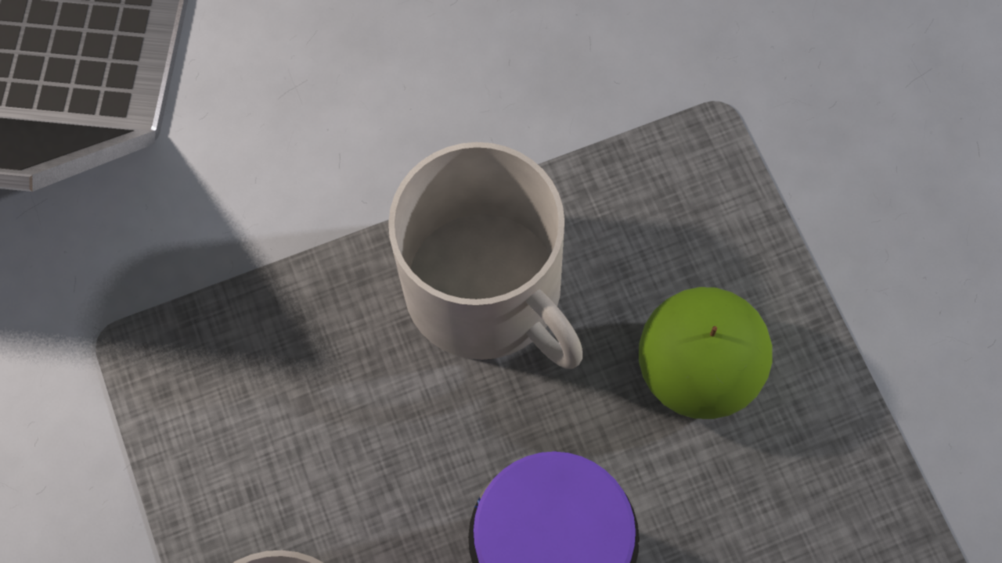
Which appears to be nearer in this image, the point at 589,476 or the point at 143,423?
the point at 589,476

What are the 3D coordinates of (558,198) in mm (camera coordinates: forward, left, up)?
(734, -30, 43)

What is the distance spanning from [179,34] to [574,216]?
0.880 ft

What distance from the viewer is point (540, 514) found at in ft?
2.100

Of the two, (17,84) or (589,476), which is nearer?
(589,476)

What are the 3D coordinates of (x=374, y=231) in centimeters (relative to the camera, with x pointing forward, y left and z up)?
(83.1, 7.3, 2.9)

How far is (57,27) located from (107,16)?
0.102 ft

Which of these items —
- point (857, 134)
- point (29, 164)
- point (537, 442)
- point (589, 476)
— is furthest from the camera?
point (857, 134)

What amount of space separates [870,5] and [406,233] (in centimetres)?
32.7

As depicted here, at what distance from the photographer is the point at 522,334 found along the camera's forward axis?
2.561 ft

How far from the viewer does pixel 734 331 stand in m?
0.739

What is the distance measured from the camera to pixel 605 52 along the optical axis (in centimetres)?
87.0

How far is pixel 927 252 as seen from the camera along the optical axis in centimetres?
82.2

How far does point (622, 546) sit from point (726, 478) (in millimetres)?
159

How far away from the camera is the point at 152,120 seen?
847 mm

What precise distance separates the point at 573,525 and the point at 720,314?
16.1 centimetres

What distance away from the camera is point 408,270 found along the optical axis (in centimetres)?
72.2

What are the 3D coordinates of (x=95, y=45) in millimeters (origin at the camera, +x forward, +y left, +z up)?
(864, 245, 142)

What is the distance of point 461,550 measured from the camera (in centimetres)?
76.7

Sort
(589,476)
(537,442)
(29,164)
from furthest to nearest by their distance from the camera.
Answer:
1. (537,442)
2. (29,164)
3. (589,476)

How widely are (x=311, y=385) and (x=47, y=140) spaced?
0.195 meters

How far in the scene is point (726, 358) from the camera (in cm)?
73.5
